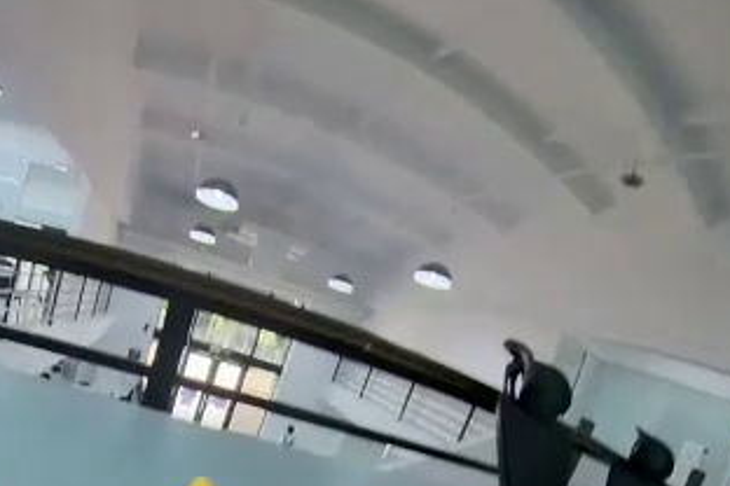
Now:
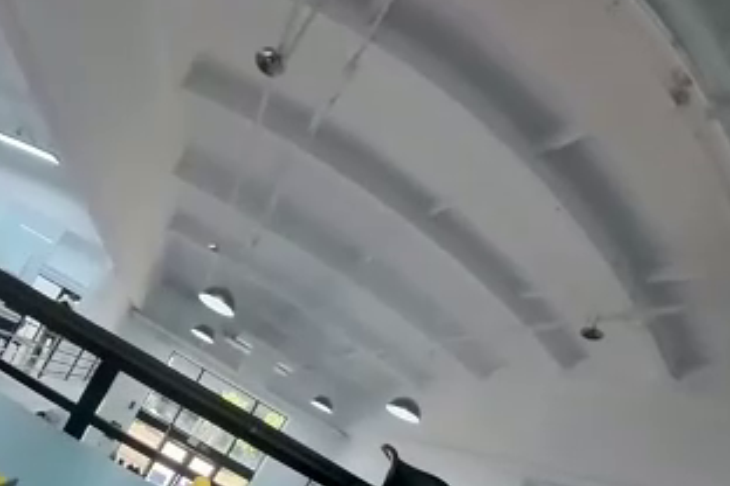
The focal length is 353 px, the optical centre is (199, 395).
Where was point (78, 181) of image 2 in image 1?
[30, 105]
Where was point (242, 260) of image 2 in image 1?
[231, 144]
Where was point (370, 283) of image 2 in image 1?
[379, 145]
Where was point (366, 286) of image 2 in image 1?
[374, 148]
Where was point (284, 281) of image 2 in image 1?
[281, 159]
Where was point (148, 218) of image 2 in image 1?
[117, 124]
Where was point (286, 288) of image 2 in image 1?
[285, 166]
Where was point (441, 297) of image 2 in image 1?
[459, 150]
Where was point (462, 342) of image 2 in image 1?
[485, 196]
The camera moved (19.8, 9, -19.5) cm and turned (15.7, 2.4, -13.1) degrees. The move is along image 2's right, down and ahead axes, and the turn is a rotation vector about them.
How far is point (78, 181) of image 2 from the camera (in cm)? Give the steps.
In image 1: (30, 105)
Lens distortion: too large to triangulate
Depth by eye ≈ 280.5 cm
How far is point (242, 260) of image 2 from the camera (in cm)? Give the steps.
In image 1: (231, 144)
Lens distortion: too large to triangulate
Depth by eye ≈ 517.5 cm
